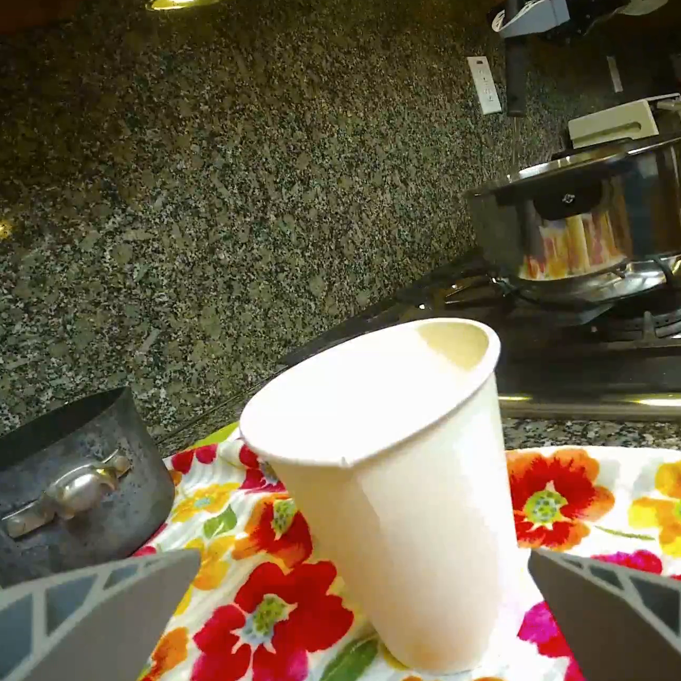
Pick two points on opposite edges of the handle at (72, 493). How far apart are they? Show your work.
Physical span ≈ 8.6 cm
Endpoints: (4, 528), (131, 463)
Span in pixels = √((131 − 4)² + (528 − 463)²) = 143 px
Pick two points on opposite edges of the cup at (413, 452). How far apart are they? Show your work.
Physical span ≈ 10.6 cm
Endpoints: (342, 343), (505, 593)
Span in pixels = √((505 − 342)² + (593 − 343)²) = 298 px
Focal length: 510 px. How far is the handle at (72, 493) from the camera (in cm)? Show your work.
Depth = focal length × physical span / span in pixels = 510 × 8.6 / 143 = 30.7 cm
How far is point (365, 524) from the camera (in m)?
0.14
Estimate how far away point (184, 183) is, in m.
0.56
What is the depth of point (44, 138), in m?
0.46
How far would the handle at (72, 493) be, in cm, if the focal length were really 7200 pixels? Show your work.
Depth = focal length × physical span / span in pixels = 7200 × 8.6 / 143 = 433.0 cm
